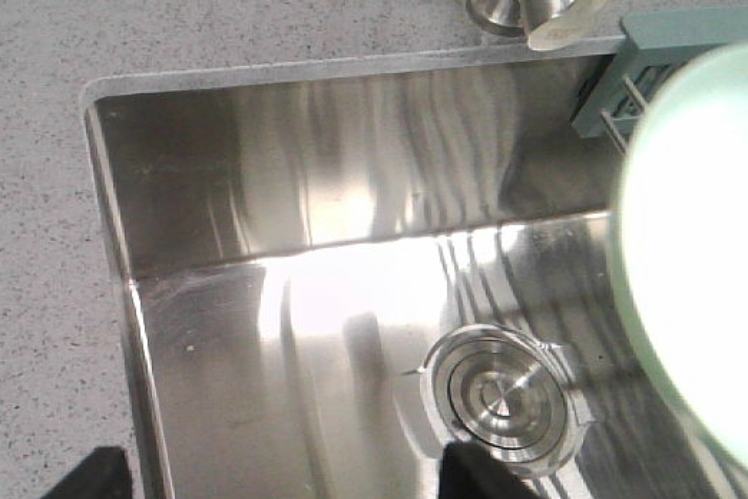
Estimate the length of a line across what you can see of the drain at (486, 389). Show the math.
Real span ≈ 13.8 cm
Edges: (425, 365), (585, 429)
Span in the image = √((585 − 425)² + (429 − 365)²) = 172 px
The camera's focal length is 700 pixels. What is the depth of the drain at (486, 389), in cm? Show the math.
Depth = focal length × real span / span in the image = 700 × 13.8 / 172 = 56.2 cm
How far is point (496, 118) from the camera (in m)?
0.54
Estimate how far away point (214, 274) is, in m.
0.60
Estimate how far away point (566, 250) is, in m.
0.67
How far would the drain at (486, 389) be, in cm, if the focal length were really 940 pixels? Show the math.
Depth = focal length × real span / span in the image = 940 × 13.8 / 172 = 75.4 cm
